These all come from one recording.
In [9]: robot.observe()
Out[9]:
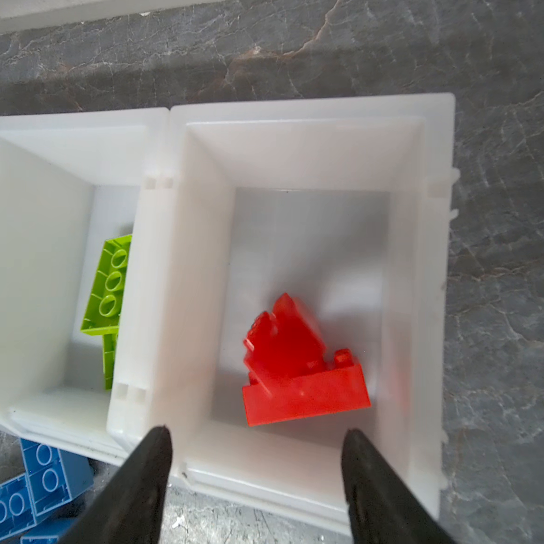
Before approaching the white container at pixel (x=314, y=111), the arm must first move 2.6 cm to the right and 8.1 cm up.
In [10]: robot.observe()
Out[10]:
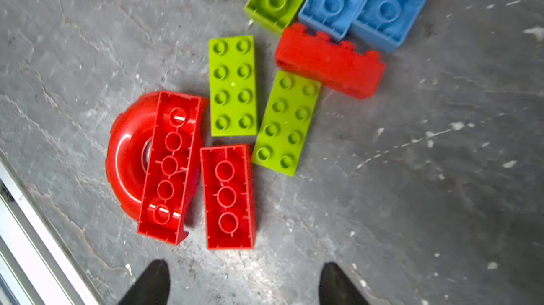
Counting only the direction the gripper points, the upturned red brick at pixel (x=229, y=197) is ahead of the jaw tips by 8.6 cm.
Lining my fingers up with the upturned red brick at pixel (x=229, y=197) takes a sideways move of 0.9 cm to the left.
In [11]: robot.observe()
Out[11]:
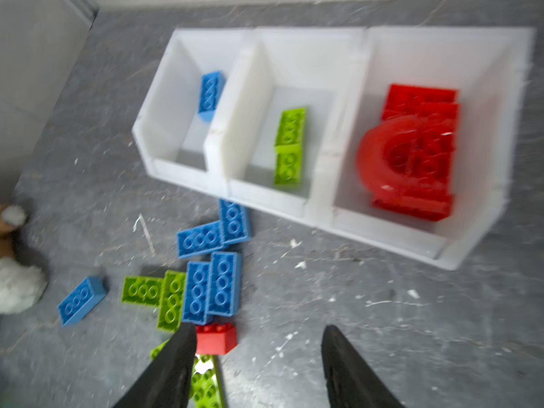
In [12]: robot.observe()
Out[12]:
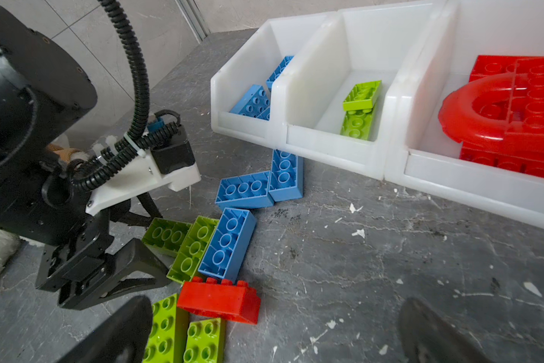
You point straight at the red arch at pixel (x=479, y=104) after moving 18.2 cm to the right and 3.0 cm up.
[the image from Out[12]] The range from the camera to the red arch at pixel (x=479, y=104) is 22.3 cm.
